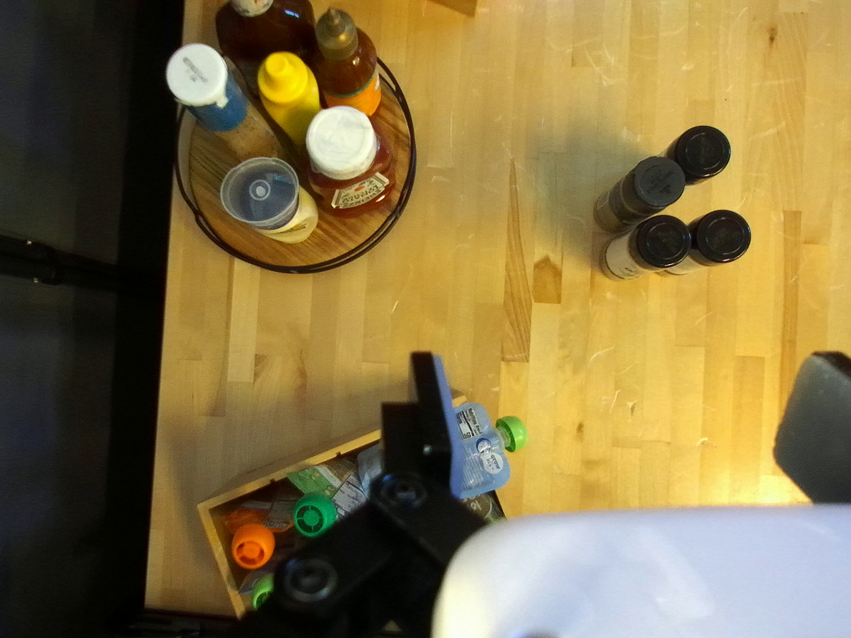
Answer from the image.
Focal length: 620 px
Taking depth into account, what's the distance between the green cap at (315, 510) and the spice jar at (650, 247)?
350 millimetres.
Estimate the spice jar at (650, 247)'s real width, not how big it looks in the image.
41 millimetres.
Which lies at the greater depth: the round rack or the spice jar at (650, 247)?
The round rack.
